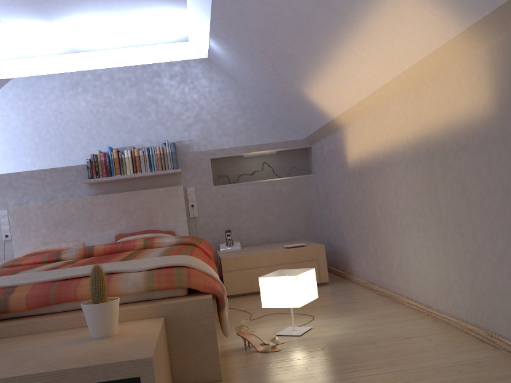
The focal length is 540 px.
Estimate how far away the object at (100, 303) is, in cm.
205.8
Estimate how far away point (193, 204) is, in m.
5.295
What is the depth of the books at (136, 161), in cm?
516.5
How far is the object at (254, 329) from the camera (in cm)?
282.5
